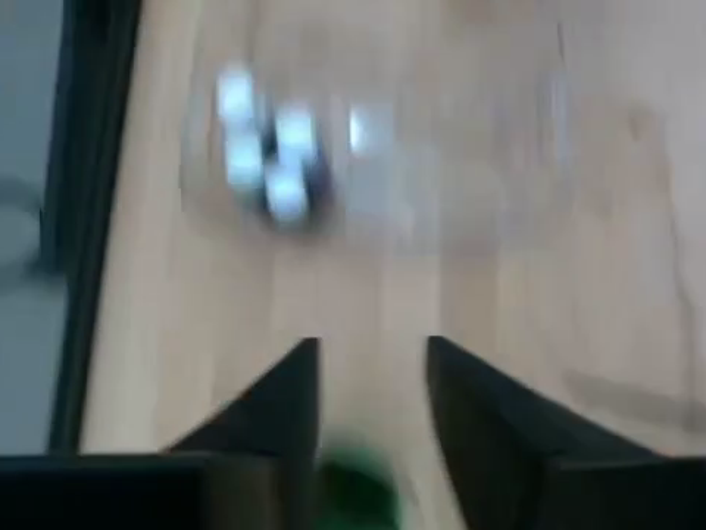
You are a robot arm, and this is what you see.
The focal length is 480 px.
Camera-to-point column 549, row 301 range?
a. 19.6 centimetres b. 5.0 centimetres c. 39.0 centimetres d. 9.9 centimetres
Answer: c
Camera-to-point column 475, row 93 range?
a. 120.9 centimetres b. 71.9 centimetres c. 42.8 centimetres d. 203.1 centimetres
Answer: c
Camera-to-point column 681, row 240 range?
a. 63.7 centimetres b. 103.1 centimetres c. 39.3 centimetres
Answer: c
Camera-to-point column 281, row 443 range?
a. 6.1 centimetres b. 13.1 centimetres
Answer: a
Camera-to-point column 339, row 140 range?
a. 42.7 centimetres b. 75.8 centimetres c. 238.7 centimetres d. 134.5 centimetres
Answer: a
